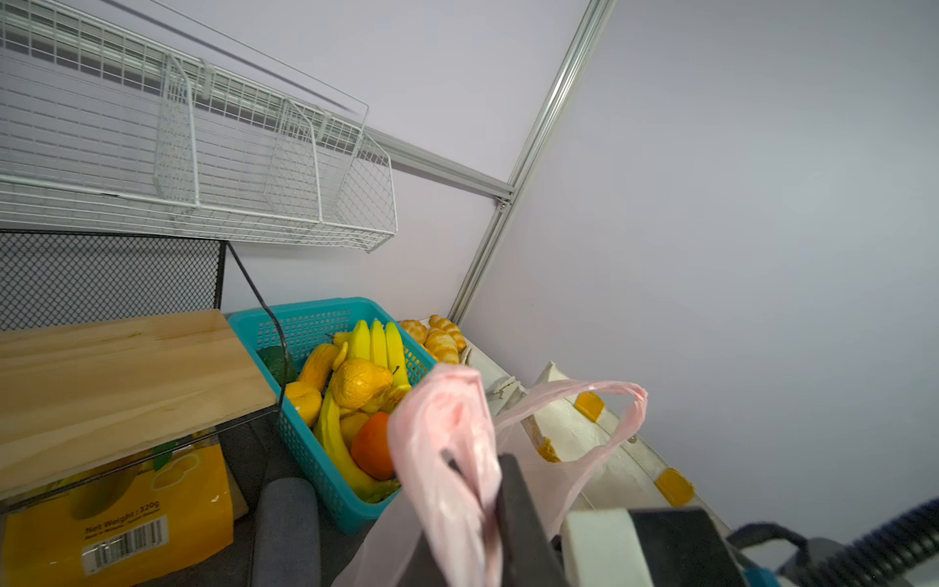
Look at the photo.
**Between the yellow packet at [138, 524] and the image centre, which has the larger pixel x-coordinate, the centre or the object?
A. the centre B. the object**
A

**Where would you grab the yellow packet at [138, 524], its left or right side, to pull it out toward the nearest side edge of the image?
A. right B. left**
B

